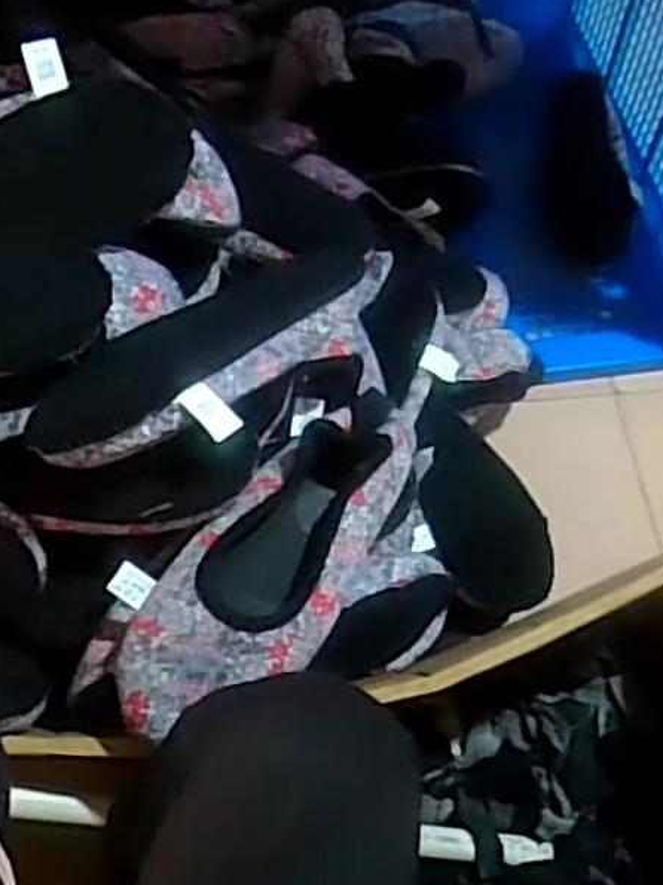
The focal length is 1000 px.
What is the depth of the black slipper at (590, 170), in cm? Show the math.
Edges: (578, 70), (595, 268)
Physical size parallel to the image plane ≈ 23.4 cm
Size in pixels = √((595 − 578)² + (268 − 70)²) = 199 px
Depth = focal length × physical size / size in pixels = 1000 × 23.4 / 199 = 117.6 cm
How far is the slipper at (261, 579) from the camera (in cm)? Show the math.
Edges: (111, 668), (444, 567)
Physical size parallel to the image plane ≈ 21.1 cm
Size in pixels = √((444 − 111)² + (668 − 567)²) = 348 px
Depth = focal length × physical size / size in pixels = 1000 × 21.1 / 348 = 60.6 cm
